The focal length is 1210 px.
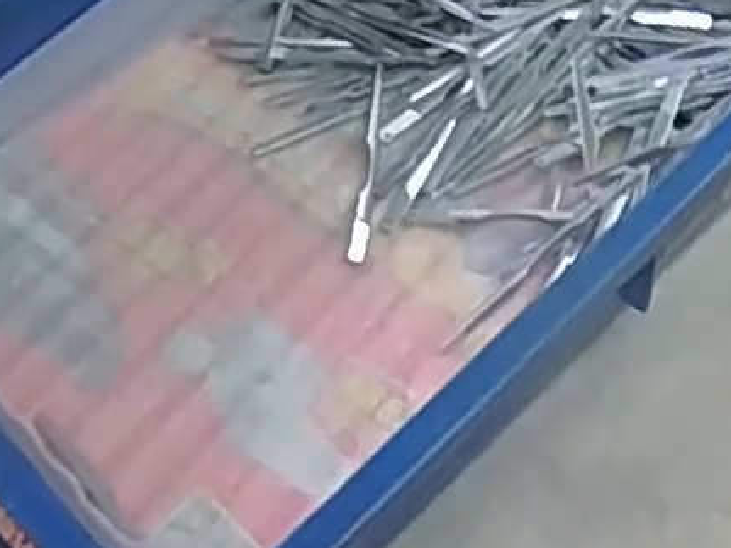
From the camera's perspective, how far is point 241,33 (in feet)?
1.841

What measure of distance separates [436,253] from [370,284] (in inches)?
1.17

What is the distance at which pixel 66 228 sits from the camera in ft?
1.659

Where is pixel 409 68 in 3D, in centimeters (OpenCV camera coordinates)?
(2.0, -9.1, 53.3)

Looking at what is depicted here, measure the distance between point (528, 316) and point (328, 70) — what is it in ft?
0.671

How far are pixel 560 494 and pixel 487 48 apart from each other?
20.0cm

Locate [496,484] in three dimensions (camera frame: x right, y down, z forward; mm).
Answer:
(46, 73, 431)

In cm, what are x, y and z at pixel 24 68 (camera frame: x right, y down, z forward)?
(-14.8, -8.9, 52.7)

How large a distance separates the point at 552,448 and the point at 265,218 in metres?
0.155

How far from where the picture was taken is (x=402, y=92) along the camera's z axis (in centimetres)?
53.4

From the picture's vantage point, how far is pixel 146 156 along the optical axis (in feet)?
1.708

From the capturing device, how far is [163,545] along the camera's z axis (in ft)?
1.317

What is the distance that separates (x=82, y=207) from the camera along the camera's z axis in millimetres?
510

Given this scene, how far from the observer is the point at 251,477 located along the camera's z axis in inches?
17.27

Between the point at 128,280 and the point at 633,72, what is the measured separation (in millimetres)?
230

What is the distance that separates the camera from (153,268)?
1.620 ft

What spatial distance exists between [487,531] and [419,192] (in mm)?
149

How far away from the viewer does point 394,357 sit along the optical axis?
0.463 m
